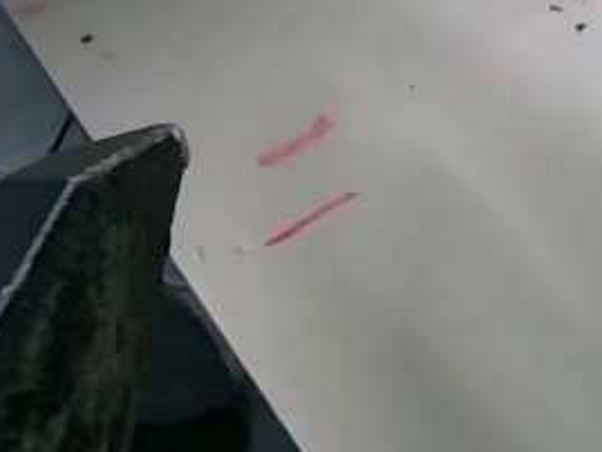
Operator: What's the depth to the spot at pixel <7, 247> (centimeters)? Tell me briefly.
Robot: Approximately 7.0 cm.
Operator: i need the depth for the spot at pixel <524, 189>
Measure in centimeters. Tell me briefly.
Robot: Around 18.2 cm.
Operator: The spot at pixel <439, 202> to the spot at pixel <491, 97>, how far (centimeters)? Tell me briefly.
Robot: I get 3.1 cm.
Operator: From this vantage point, how far off is the spot at pixel <359, 341> (centimeters)? Tell me briefly.
Robot: Estimated at 17.2 cm.
Operator: Tell me if the spot at pixel <589, 117> is nearer to the camera than 10 cm. Yes or no?
Robot: no
Operator: Give me the range from the camera to the spot at pixel <491, 97>. Measure in centimeters. Tell me briefly.
Robot: That's 19.7 cm.
Operator: What distance separates the spot at pixel <267, 189> from the camera (centimeters)? Tell me briefly.
Robot: Around 19.7 cm.
